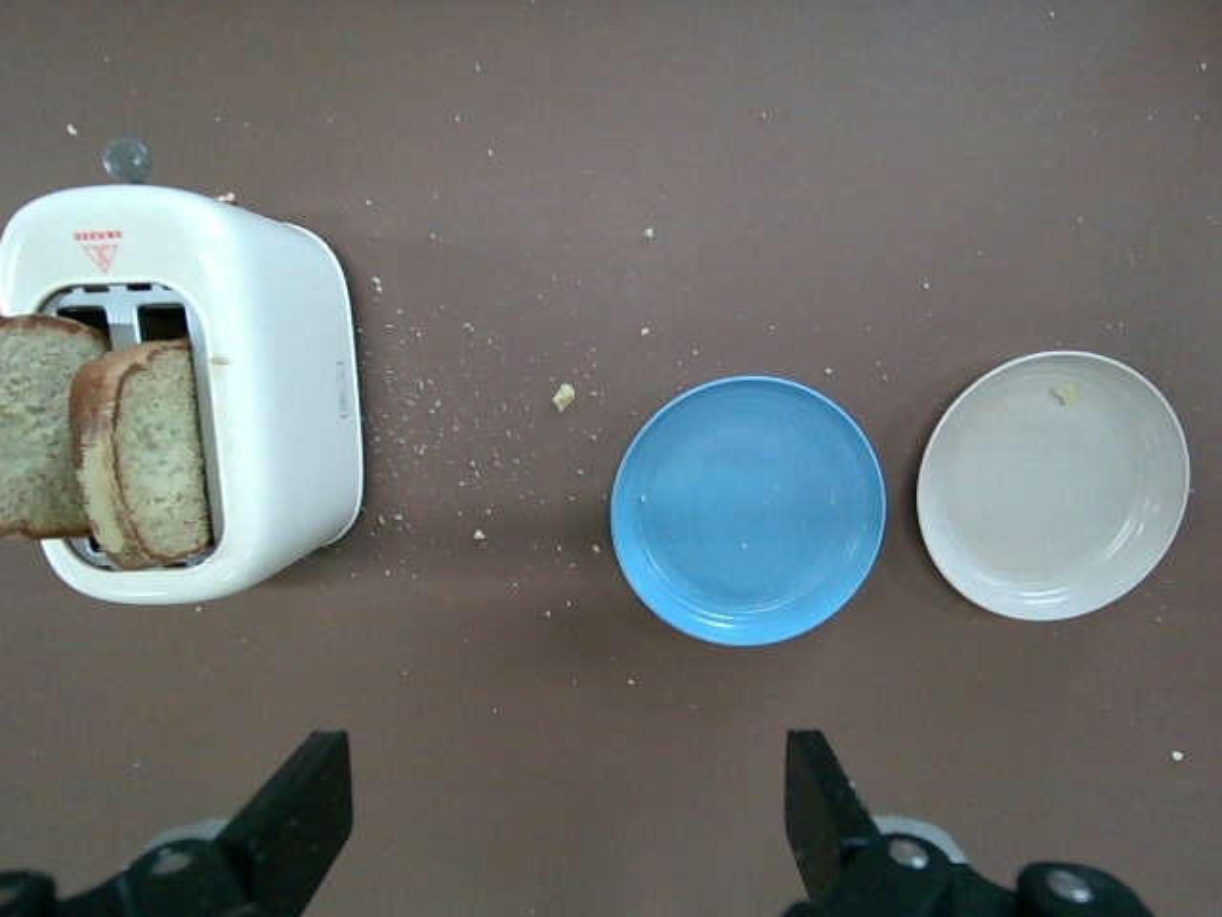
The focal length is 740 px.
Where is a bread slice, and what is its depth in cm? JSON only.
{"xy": [44, 348], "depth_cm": 35.3}
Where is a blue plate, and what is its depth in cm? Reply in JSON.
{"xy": [749, 497], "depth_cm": 54.8}
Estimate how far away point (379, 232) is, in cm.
52.6
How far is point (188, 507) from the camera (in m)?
0.379
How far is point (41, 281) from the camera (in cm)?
37.2
